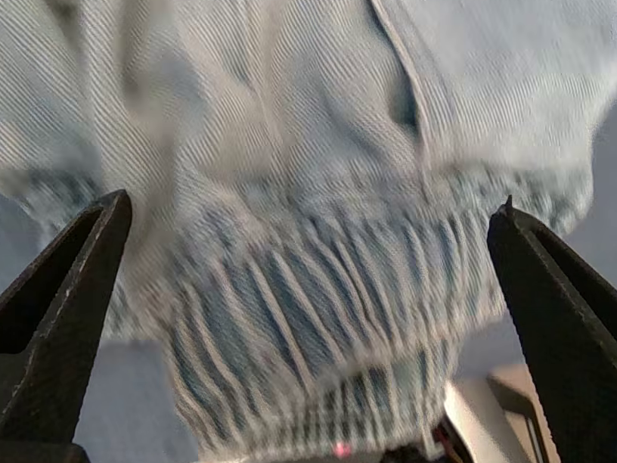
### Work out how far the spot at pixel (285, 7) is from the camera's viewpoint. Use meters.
Roughly 0.145m.

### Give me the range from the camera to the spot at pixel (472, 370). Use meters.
Roughly 0.243m.

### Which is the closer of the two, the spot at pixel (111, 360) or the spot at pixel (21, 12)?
The spot at pixel (21, 12).

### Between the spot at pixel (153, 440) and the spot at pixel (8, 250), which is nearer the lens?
The spot at pixel (8, 250).

